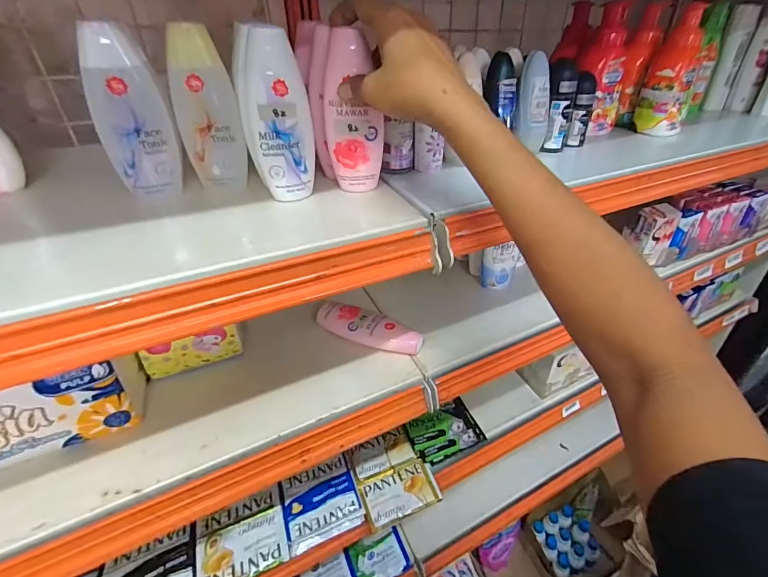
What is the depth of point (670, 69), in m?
0.522
